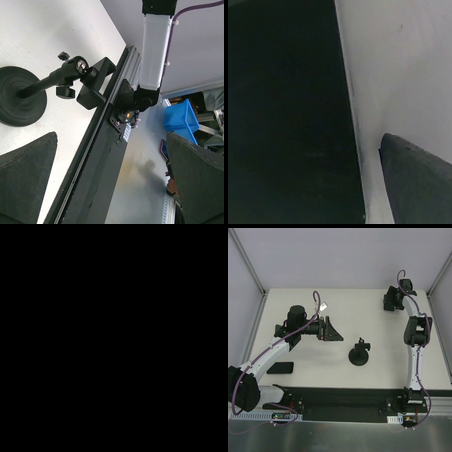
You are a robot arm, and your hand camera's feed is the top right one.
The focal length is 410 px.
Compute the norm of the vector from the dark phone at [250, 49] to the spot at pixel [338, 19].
1.4 in.
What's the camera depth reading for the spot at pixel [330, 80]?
5.9 in.
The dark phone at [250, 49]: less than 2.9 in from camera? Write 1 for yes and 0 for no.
0
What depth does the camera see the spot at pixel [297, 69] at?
5.9 in.
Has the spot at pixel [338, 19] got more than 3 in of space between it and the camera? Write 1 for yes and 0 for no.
1
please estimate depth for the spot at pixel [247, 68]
6.0 in.
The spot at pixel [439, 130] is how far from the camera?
6.1 in.
